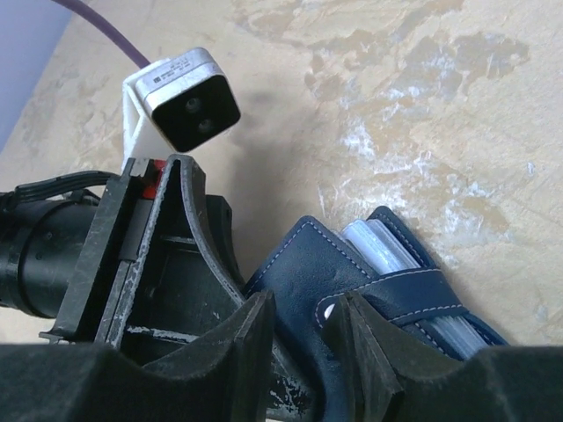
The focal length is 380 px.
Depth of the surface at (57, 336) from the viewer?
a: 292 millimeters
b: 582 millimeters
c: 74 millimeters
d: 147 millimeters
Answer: d
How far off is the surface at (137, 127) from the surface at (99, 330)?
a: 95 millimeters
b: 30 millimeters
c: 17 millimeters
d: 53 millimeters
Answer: a
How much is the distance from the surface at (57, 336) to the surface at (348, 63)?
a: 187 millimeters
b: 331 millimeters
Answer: a
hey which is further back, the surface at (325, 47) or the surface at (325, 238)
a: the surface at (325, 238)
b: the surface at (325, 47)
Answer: b
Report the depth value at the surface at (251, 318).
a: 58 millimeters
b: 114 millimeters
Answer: b
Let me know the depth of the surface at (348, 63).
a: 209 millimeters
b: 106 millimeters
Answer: a
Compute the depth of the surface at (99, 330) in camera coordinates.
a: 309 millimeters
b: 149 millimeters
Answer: b
